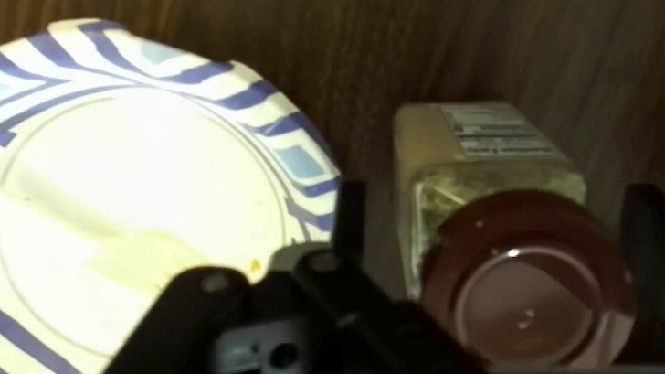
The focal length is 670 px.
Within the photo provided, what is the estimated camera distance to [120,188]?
234 millimetres

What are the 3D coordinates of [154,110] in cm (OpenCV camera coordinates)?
(-5.8, -2.5, 22.3)

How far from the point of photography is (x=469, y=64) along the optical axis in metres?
0.223

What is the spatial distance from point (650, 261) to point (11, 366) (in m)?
0.205

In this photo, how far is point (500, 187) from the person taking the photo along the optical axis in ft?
0.519

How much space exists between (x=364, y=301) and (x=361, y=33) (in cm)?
13.4

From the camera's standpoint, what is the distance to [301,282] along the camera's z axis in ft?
0.385

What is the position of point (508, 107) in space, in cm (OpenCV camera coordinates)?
(5.7, -2.6, 21.2)

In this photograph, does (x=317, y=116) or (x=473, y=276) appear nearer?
(x=473, y=276)

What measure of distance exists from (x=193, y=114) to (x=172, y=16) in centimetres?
3.3

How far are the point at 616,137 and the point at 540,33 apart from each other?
47 mm

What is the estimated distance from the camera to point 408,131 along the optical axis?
0.202 meters

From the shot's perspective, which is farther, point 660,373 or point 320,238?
point 320,238

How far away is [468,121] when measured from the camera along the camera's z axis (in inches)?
7.71

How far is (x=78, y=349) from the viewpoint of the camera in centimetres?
25.1

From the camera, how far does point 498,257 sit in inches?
5.44

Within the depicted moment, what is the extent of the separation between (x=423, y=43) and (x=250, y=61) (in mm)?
58

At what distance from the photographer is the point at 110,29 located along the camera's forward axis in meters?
0.184

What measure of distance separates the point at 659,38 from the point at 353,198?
0.137 meters

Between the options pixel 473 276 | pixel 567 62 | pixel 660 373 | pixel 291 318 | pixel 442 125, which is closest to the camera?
pixel 660 373

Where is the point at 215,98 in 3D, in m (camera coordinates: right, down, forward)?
(-0.033, -0.025, 0.191)

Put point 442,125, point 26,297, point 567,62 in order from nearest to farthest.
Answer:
point 442,125 → point 567,62 → point 26,297

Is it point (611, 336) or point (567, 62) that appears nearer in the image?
point (611, 336)
